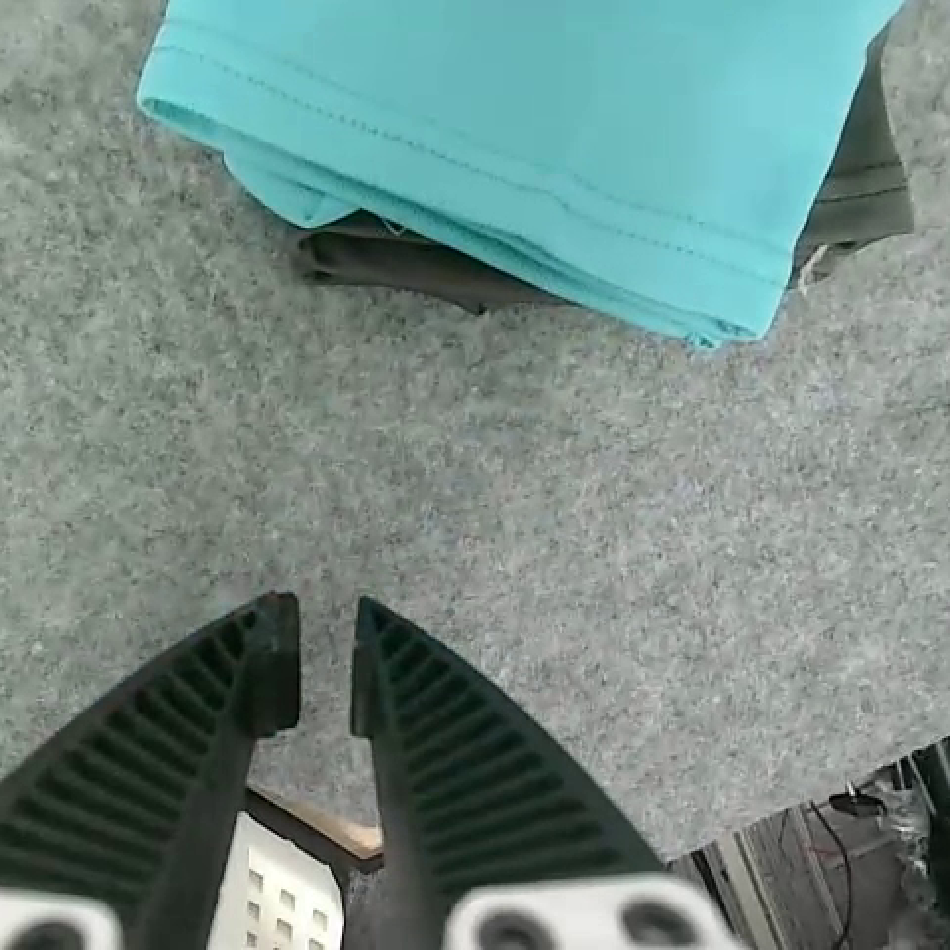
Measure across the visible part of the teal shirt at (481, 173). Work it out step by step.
Actual size: about 16.1 cm
Endpoints: (232, 173), (903, 173)
Size in the image = 903 - 232 = 671 px
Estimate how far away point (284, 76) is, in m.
0.182
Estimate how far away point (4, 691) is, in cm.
24.4
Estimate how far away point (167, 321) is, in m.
0.232
